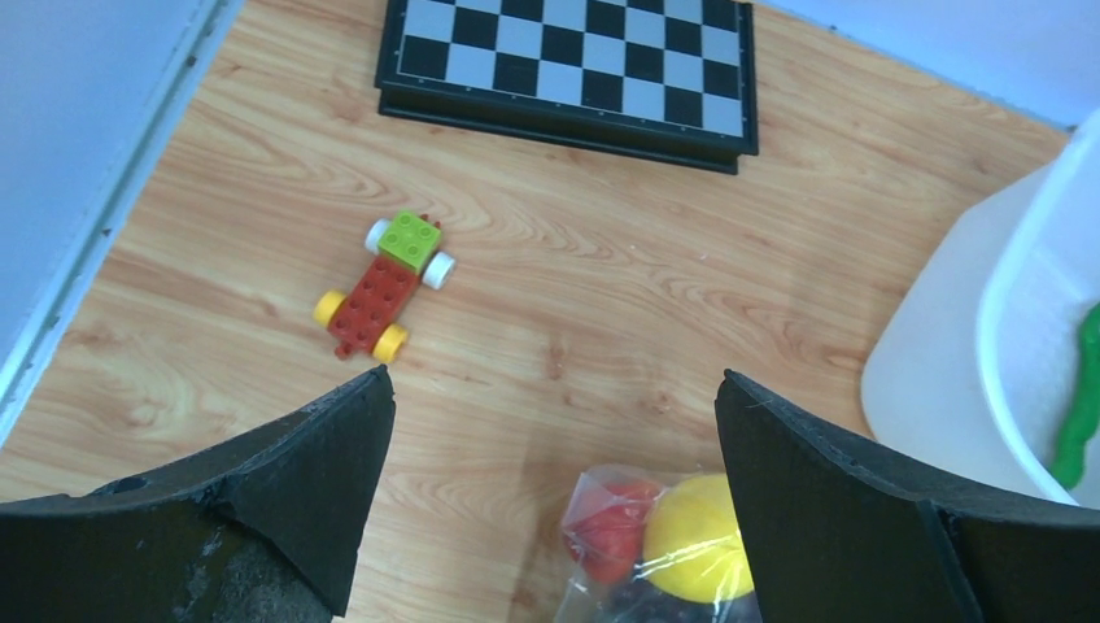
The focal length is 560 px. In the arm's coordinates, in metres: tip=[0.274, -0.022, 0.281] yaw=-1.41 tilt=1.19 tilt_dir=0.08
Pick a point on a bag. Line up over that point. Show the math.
Bag: pixel (651, 532)
Going straight down, the gripper lands at: (481, 445)
Error right in the image ≈ 0.096 m
Error up in the image ≈ -0.053 m
Image right, in the arm's axes = (cos(yaw), sin(yaw)) = (cos(-1.41), sin(-1.41)) = (0.160, -0.987)
Image up, in the arm's axes = (-sin(yaw), cos(yaw)) = (0.987, 0.160)
Move = error right * image right + error up * image up = 0.096 * (0.160, -0.987) + (-0.053) * (0.987, 0.160) = (-0.037, -0.103) m
Target = tip + move = (0.274, -0.022) + (-0.037, -0.103) = (0.237, -0.125) m
Length of the move = sqrt((-0.037)^2 + (-0.103)^2) = 0.109 m
Lined up to begin with (within 0.02 m)? 0.109 >= 0.02, so no
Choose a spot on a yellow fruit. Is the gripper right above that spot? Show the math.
Yellow fruit: pixel (693, 548)
Going straight down, the gripper lands at: (481, 445)
Error right in the image ≈ 0.115 m
Error up in the image ≈ -0.061 m
Image right, in the arm's axes = (cos(yaw), sin(yaw)) = (cos(-1.41), sin(-1.41)) = (0.160, -0.987)
Image up, in the arm's axes = (-sin(yaw), cos(yaw)) = (0.987, 0.160)
Move = error right * image right + error up * image up = 0.115 * (0.160, -0.987) + (-0.061) * (0.987, 0.160) = (-0.042, -0.123) m
Target = tip + move = (0.274, -0.022) + (-0.042, -0.123) = (0.232, -0.145) m
Length of the move = sqrt((-0.042)^2 + (-0.123)^2) = 0.130 m
Lined up (within 0.02 m)? 0.130 >= 0.02, so no
